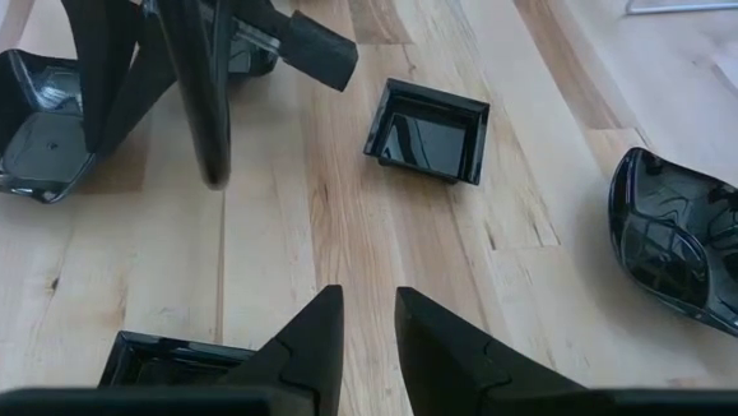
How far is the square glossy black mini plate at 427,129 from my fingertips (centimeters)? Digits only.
16.3
